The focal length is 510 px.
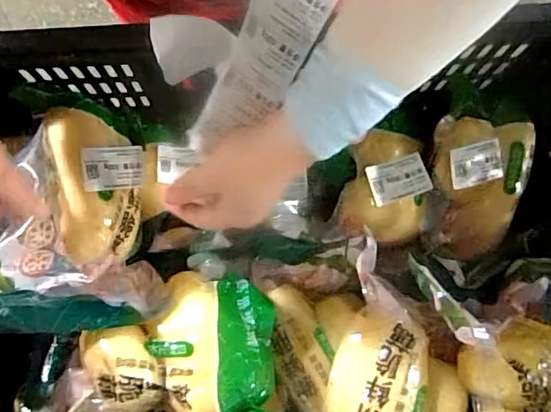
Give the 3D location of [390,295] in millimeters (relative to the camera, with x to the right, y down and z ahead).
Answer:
(99, 78, 449)

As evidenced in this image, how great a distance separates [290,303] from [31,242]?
25.7 cm

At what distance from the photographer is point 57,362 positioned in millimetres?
484

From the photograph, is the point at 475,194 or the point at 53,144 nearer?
the point at 53,144

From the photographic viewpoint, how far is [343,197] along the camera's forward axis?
51.5 cm

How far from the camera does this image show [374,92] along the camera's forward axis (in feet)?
1.095

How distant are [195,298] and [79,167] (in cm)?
16.0

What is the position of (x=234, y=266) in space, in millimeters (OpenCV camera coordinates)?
(-45, 64, 537)

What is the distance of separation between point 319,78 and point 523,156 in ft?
0.987

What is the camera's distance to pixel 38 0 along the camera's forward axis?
1.361 metres

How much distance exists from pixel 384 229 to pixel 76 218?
0.295 meters

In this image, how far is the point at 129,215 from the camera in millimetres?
497

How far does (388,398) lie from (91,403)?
0.262 metres

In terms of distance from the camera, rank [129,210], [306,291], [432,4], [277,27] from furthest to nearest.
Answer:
[306,291], [129,210], [277,27], [432,4]

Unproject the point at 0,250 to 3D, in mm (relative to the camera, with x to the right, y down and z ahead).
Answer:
(-227, 37, 412)

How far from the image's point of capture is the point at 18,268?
1.423ft

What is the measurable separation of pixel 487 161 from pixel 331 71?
0.827 feet

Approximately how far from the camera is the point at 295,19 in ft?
1.317

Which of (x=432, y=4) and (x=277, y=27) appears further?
(x=277, y=27)

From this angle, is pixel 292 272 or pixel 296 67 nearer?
pixel 296 67

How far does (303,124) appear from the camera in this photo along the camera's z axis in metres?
0.352

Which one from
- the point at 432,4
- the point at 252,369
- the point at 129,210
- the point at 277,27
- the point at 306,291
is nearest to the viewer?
the point at 432,4

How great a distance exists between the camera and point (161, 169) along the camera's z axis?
0.528 meters
